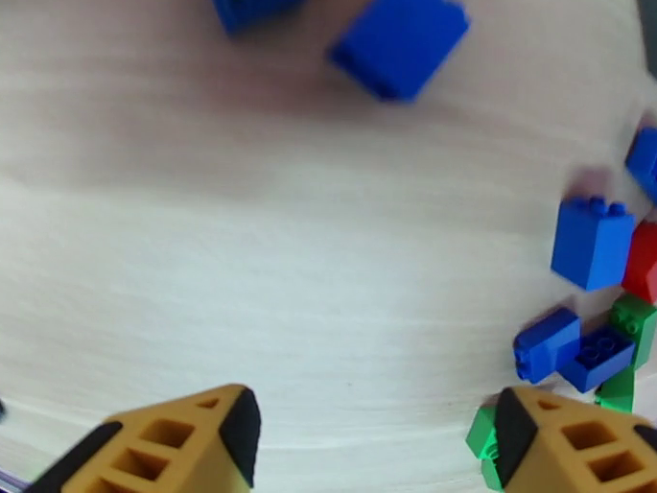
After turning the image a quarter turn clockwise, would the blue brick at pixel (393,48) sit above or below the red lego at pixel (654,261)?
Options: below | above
above
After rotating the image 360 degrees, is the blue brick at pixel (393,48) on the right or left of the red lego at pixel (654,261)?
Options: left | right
left
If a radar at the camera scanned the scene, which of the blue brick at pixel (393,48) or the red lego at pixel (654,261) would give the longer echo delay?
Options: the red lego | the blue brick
the red lego
